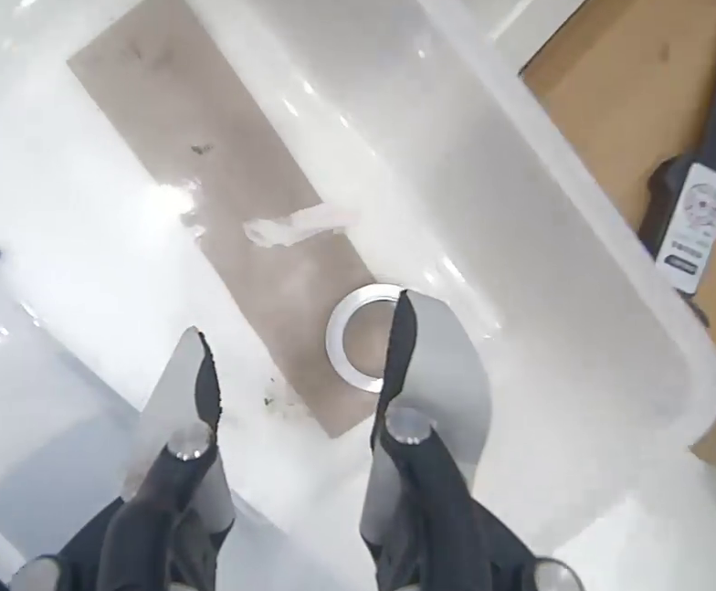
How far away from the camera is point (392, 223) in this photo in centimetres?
21.1

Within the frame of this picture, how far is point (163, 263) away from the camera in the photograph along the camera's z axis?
196mm

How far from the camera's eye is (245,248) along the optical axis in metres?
0.20

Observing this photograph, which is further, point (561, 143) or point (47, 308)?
point (47, 308)

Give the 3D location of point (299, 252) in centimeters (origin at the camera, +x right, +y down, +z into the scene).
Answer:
(-2.7, -2.0, 20.4)

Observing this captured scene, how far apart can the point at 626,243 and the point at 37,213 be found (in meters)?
0.23

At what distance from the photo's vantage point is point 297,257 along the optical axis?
0.20 m

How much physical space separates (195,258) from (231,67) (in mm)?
86

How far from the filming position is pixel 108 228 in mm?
191

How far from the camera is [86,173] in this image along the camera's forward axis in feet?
0.62

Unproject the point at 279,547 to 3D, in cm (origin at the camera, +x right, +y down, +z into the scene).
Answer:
(-3.8, 12.8, 20.7)

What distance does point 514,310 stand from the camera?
0.727 ft

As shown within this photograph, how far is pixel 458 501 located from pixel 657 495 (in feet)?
0.77

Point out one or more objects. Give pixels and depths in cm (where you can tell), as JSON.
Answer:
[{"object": "metal ring", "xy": [340, 343]}, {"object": "small white scrap", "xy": [304, 226], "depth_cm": 20.4}, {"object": "clear plastic tray", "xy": [542, 176]}]

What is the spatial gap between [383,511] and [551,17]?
23.1 centimetres

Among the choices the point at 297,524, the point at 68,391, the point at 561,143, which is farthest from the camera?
the point at 297,524

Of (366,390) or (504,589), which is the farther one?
(366,390)

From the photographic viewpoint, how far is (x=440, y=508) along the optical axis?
71 millimetres
